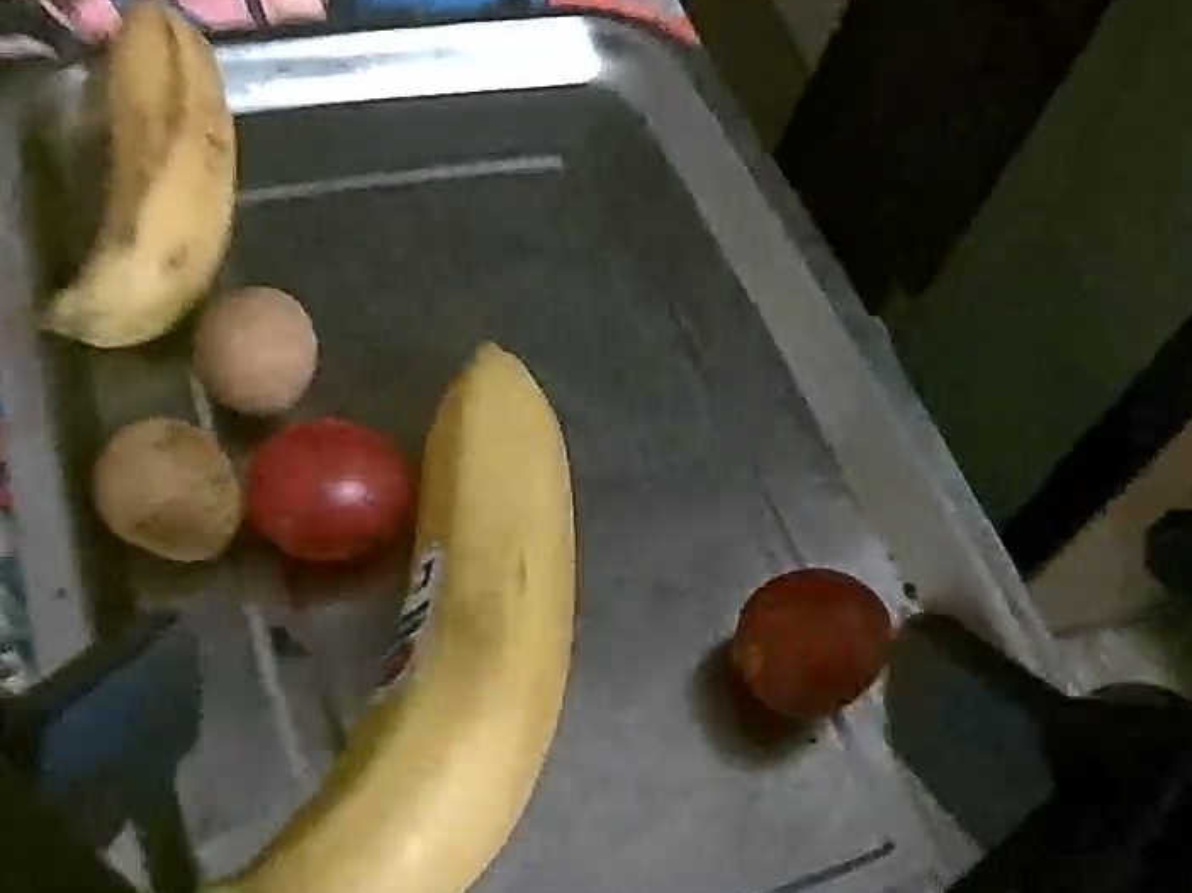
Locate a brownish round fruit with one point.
<165, 491>

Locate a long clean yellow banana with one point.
<472, 657>

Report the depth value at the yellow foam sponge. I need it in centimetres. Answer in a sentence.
I can't find the yellow foam sponge in this picture.

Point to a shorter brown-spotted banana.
<146, 201>

